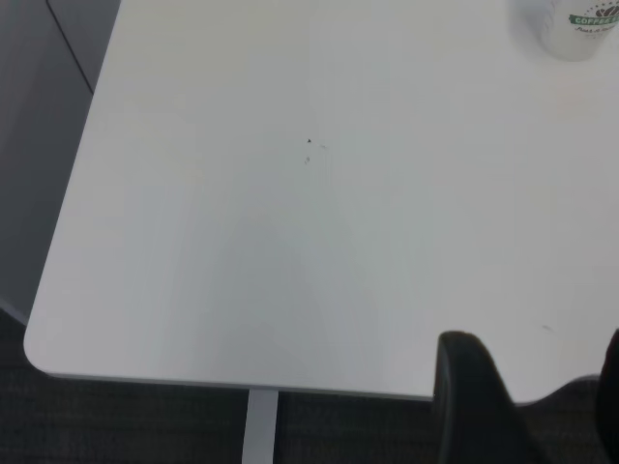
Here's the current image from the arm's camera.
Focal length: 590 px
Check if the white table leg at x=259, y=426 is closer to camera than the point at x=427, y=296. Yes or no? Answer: No
